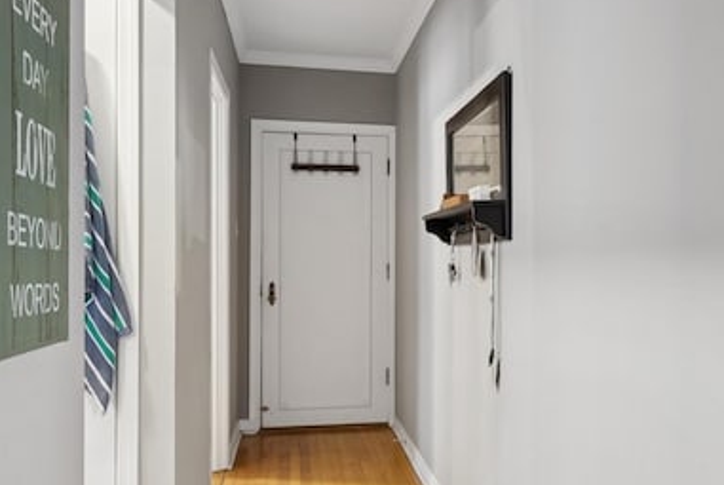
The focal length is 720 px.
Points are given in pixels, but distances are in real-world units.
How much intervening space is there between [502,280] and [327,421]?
114 inches

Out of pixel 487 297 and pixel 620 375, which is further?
pixel 487 297

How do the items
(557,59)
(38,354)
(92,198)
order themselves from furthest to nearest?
(92,198) > (557,59) > (38,354)

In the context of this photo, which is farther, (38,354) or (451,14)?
(451,14)

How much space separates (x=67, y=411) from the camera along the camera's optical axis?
134 centimetres

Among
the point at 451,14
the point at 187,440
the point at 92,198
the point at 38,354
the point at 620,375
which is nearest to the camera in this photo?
the point at 38,354

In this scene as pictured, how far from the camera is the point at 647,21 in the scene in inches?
57.0

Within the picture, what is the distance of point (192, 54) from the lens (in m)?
2.80

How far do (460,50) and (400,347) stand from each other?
2.28 m

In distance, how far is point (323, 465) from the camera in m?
4.15

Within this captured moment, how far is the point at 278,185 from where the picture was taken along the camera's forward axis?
4967 millimetres

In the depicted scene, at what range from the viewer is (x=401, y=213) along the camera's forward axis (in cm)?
473

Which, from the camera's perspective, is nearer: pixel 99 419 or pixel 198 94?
pixel 99 419

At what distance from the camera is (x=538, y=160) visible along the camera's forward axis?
6.75ft

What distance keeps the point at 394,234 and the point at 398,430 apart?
4.33 feet

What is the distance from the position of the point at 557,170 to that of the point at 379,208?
10.3 ft

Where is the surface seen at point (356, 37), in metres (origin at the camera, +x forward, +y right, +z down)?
(4.52, -0.02, -1.26)

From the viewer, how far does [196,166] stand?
288 cm

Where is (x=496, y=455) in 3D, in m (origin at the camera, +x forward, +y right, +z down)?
(2.47, 0.47, 0.75)

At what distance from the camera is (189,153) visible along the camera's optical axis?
8.84 feet

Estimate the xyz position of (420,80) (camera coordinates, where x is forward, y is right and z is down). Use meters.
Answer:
(4.03, 0.33, -0.89)

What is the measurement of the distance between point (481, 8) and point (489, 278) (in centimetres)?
103

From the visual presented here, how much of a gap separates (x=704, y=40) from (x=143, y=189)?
1724mm
